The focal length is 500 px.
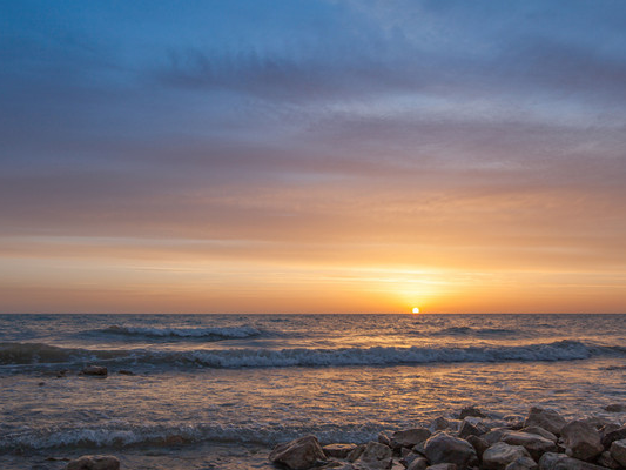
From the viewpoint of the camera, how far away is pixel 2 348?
19723 mm

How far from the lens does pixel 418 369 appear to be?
18746mm

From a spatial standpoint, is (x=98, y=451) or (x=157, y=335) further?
(x=157, y=335)

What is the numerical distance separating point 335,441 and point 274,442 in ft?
3.47

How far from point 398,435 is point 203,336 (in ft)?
95.9

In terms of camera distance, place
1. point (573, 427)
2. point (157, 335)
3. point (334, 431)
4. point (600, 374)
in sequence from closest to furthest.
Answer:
point (573, 427)
point (334, 431)
point (600, 374)
point (157, 335)

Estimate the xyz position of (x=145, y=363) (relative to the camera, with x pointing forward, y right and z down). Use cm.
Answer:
(1832, -623, 479)

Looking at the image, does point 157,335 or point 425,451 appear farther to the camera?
point 157,335

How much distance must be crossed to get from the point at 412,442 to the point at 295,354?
43.6 feet

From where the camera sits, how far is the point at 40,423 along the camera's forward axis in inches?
354

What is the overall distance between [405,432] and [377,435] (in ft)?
3.01

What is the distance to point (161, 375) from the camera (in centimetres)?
1596

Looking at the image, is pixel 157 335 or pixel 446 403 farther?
pixel 157 335

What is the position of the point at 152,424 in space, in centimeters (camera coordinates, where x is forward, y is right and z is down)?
(901, -294, 347)

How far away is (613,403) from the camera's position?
1224 centimetres

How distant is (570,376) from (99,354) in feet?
57.6

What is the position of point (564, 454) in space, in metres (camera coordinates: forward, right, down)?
(6.93, 3.34, 2.93)

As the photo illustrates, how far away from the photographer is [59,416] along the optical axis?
31.4 ft

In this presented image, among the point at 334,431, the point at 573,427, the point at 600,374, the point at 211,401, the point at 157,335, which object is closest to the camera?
the point at 573,427

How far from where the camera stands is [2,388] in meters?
12.8

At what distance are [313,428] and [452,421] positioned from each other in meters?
2.83

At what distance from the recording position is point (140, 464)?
7.15m

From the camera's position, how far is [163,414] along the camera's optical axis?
1005cm
